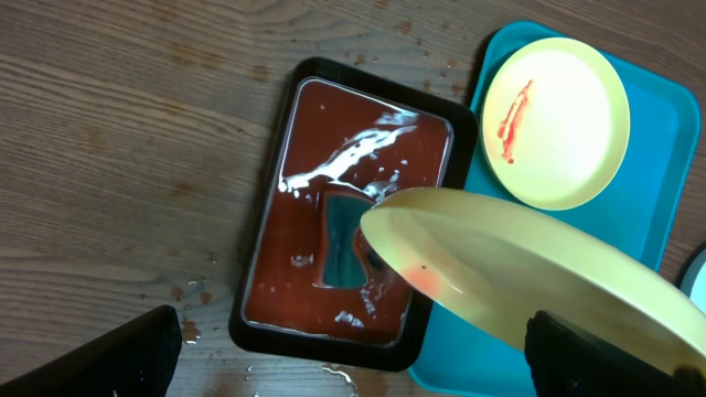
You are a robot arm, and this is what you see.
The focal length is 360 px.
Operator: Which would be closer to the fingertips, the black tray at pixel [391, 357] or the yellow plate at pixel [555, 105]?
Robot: The black tray
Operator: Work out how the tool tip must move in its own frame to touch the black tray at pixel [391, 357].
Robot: Right: 3.9 cm; down: 24.4 cm; forward: 19.4 cm
